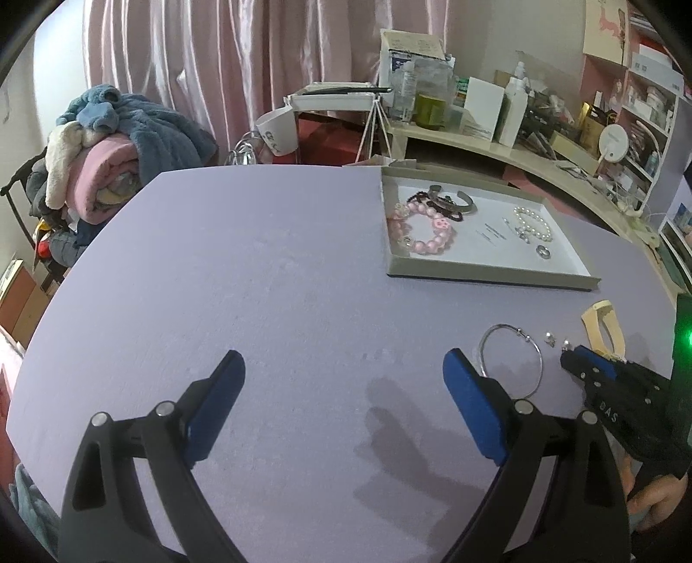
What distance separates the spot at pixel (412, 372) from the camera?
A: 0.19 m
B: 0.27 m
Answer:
A
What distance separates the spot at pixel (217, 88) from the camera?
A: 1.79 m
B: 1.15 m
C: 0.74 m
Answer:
C
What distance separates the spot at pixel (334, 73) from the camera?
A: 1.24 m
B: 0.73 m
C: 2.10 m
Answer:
B
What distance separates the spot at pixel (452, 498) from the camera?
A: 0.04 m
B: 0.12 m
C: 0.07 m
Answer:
B
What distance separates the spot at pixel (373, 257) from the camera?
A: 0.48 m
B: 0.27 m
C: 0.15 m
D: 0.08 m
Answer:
B
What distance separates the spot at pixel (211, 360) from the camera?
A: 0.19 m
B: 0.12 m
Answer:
A
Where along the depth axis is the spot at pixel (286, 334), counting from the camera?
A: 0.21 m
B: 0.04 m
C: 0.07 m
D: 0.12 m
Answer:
A
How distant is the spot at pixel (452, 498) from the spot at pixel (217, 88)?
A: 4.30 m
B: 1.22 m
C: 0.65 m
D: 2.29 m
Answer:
B
